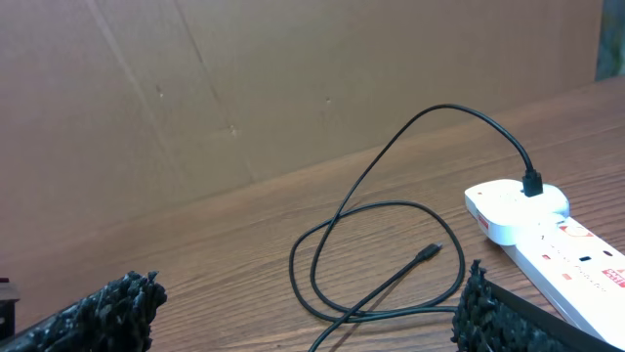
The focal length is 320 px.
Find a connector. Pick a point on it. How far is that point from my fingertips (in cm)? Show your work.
Where the fingertips would meet: at (309, 291), depth ~ 9.5 cm
Connector: at (532, 180), depth ~ 27.6 cm
Ahead = object depth - fingertip depth = 27.6 - 9.5 = 18.1 cm
Right of the fingertips ~ 19.6 cm
Down from the fingertips ~ -3.0 cm
Straight-line distance = sqrt(ahead**2 + right**2 + down**2) = sqrt(18.1**2 + 19.6**2 + (-3.0)**2) = 26.8 cm
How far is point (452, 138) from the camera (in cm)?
54.9
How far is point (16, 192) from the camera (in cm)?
67.8
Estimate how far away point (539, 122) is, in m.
0.505
